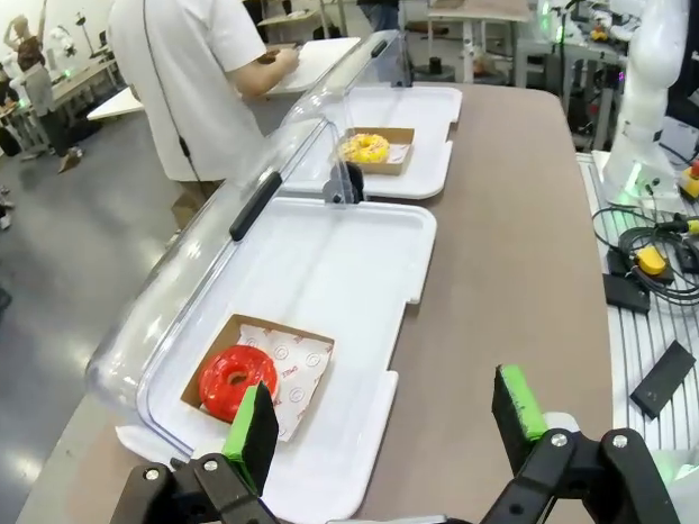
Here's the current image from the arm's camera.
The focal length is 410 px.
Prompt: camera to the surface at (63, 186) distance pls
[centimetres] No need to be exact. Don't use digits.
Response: three hundred seven centimetres

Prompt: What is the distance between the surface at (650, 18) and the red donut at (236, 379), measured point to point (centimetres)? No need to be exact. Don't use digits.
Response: ninety-three centimetres

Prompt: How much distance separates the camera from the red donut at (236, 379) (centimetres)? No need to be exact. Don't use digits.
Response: forty-two centimetres

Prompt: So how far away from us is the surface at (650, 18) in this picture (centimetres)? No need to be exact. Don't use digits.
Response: fifty-two centimetres

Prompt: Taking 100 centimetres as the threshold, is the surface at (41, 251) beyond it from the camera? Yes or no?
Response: yes

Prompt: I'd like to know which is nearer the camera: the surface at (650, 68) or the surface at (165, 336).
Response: the surface at (165, 336)

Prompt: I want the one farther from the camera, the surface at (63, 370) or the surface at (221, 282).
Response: the surface at (63, 370)

